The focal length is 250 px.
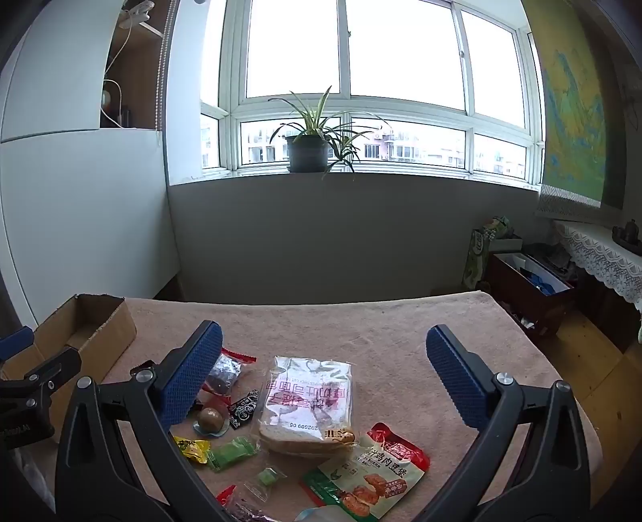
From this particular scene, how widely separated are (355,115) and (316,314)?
134.1cm

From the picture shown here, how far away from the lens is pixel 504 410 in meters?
0.046

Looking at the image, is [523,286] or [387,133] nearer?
[523,286]

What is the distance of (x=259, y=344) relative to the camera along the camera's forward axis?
314mm

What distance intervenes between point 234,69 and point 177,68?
0.704 meters

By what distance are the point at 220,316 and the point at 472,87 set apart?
1.955m

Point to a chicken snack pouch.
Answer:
(369, 474)

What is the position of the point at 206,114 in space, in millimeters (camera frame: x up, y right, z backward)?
(728, -605, -1045)

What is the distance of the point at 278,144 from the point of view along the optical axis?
1.405m

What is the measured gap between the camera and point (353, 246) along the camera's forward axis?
0.817 metres

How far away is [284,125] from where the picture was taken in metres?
0.662

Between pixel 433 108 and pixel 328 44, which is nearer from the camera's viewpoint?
pixel 328 44

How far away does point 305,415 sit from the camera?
175mm

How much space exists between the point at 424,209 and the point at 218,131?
4.046ft

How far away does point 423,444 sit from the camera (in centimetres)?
16.4

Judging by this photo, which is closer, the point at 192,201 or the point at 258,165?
the point at 192,201

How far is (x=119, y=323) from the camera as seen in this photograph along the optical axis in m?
0.259

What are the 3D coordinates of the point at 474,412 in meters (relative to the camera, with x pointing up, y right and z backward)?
(-0.053, 0.051, -0.058)
